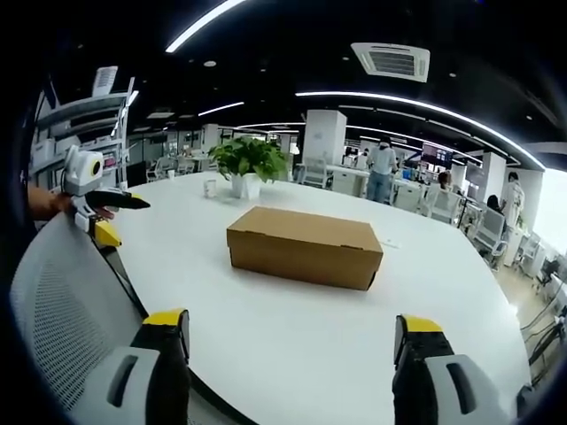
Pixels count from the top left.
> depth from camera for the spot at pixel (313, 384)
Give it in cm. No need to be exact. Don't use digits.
Seventeen centimetres.
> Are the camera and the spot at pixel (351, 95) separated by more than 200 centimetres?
Yes.
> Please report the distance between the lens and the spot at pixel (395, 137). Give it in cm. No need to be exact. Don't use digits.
Five hundred thirteen centimetres.
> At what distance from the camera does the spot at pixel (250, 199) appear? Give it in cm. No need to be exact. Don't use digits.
Eighty-eight centimetres.
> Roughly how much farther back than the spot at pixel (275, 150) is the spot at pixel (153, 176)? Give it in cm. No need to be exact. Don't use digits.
Three hundred seventeen centimetres.
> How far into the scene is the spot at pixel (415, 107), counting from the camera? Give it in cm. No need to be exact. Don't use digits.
Three hundred thirty-six centimetres.
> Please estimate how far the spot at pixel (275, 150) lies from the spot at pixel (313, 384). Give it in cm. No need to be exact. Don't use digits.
Eighty-seven centimetres.
